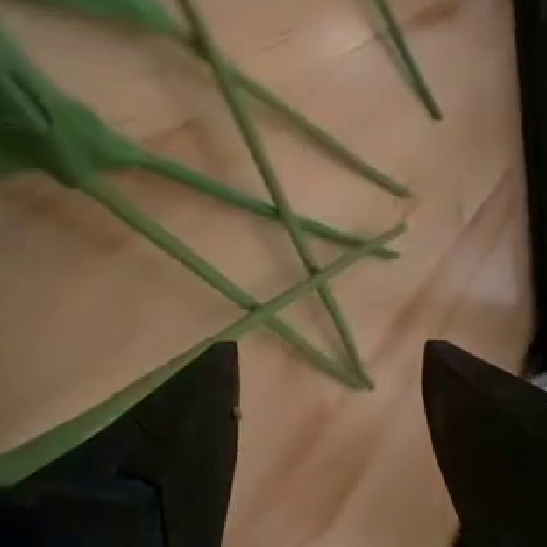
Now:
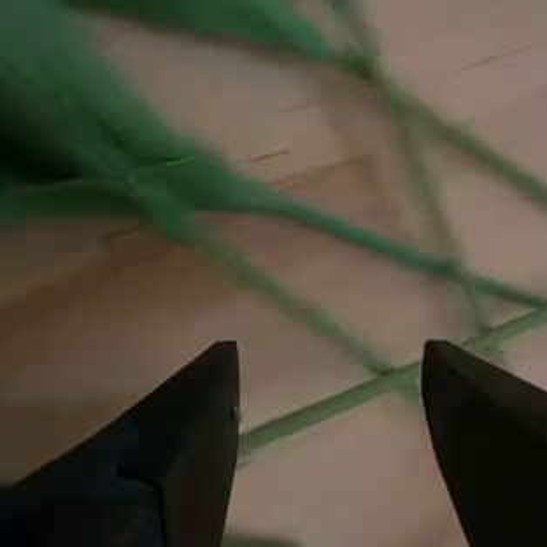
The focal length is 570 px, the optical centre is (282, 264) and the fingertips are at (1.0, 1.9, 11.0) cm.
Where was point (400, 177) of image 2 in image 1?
[229, 135]
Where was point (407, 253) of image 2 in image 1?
[248, 200]
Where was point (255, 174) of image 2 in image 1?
[123, 132]
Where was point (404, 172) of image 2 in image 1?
[232, 131]
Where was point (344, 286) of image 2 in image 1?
[204, 231]
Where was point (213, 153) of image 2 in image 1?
[90, 113]
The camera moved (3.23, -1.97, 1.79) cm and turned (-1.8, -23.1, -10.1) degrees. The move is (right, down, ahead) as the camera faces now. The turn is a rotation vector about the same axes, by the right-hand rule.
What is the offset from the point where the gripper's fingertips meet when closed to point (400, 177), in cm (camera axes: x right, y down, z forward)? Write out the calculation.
In image 1: (229, 135)
Lens distortion: small
With the camera's turn undone = (229, 135) rotated by (1.8, 23.1, 10.1) degrees = (492, 122)
Parallax in x = 492 - 400 = 92 px
Pixels from centre = 492 - 282 = 210 px
Depth = (focal length × move right - pixels from centre × move ahead) / parallax = (570 × 3.23 - 210 × 1.79) / 92 = (1841.1 - 375.9) / 92 = 1465.2 / 92 = 15.9 cm
Right of the camera = (x - centre x) × depth / focal length = (400 - 282) × 15.9 / 570 = 3.3 cm
Down from the camera = (y - centre y) × depth / focal length = (177 - 264) × 15.9 / 570 = -2.4 cm
Offset = (right, down, depth) - fingertips = (3.3, -2.4, 15.9) - (1.0, 1.9, 11.0) = (2.3, -4.3, 4.9) cm
Between the fingers? no
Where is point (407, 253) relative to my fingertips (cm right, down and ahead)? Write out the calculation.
In image 1: (248, 200)
Lens distortion: small
With the camera's turn undone = (248, 200) rotated by (1.8, 23.1, 10.1) degrees = (500, 193)
Parallax in x = 500 - 407 = 93 px
Pixels from centre = 500 - 282 = 218 px
Depth = (focal length × move right - pixels from centre × move ahead) / parallax = (570 × 3.23 - 218 × 1.79) / 93 = (1841.1 - 390.22) / 93 = 1450.88 / 93 = 15.6 cm
Right of the camera = (x - centre x) × depth / focal length = (407 - 282) × 15.6 / 570 = 3.4 cm
Down from the camera = (y - centre y) × depth / focal length = (253 - 264) × 15.6 / 570 = -0.3 cm
Offset = (right, down, depth) - fingertips = (3.4, -0.3, 15.6) - (1.0, 1.9, 11.0) = (2.4, -2.2, 4.6) cm
Between the fingers? no
